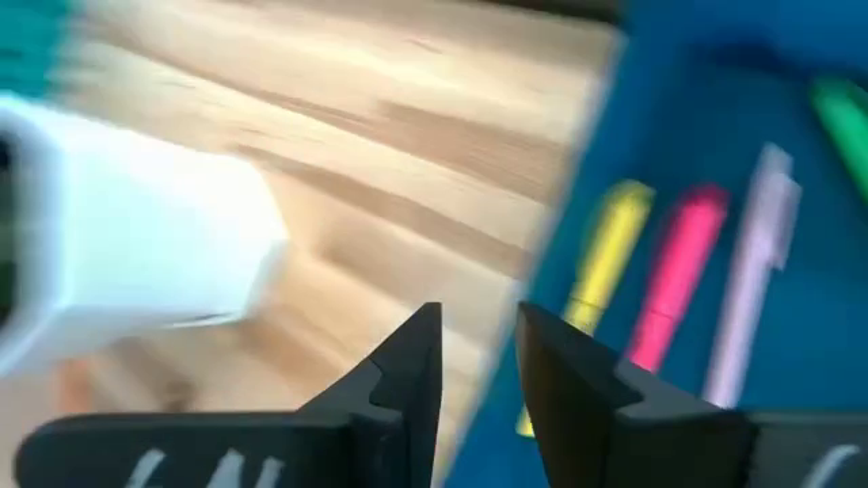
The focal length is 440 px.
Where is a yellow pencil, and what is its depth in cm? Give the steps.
Pixel: (628, 197)
Edge pixels: (589, 248), (625, 262)
Apparent size = √((625 − 589)² + (262 − 248)²) = 39 px
True size ≈ 2.0 cm
Depth = focal length × true size ÷ apparent size = 440 × 2.0 ÷ 39 = 22.6 cm
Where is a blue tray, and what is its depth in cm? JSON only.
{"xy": [709, 99], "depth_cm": 20.8}
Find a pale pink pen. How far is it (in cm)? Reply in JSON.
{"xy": [761, 252], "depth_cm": 19.6}
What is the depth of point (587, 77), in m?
0.235
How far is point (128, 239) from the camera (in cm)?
21.5
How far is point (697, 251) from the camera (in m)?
0.202
